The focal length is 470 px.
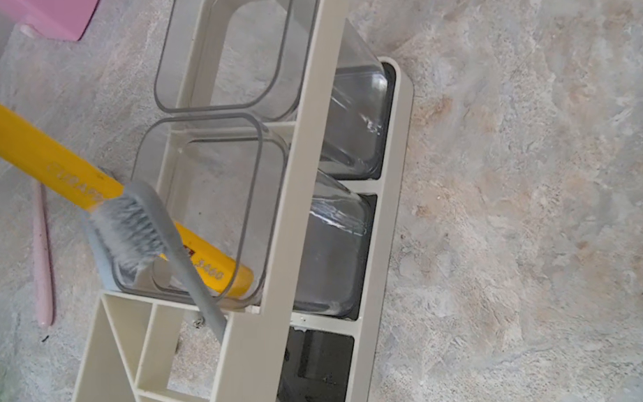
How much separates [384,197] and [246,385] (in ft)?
0.435

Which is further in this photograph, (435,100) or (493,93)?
(435,100)

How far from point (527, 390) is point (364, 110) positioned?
170 mm

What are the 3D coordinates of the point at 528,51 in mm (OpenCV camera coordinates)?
(123, -82, 264)

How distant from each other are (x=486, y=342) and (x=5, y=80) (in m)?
0.620

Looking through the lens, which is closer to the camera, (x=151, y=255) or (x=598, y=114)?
(x=151, y=255)

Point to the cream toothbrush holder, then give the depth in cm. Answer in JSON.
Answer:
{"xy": [301, 139], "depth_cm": 21.6}

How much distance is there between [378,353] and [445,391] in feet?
0.150

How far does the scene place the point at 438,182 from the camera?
27.4cm

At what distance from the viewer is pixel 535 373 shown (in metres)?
0.212

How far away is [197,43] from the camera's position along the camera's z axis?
273mm

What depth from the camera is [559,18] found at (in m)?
0.258

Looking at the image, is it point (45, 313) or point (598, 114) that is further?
point (45, 313)

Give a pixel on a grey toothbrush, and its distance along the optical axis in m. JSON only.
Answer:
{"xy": [127, 236], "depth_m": 0.174}

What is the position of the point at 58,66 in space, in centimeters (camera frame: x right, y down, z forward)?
(-26.3, -12.8, 57.6)

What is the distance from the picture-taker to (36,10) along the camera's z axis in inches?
20.84

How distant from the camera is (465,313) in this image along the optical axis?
9.54 inches

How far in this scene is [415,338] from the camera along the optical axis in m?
0.256

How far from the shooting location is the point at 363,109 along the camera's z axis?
0.923ft

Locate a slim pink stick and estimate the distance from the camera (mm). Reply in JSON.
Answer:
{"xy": [43, 264], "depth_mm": 477}
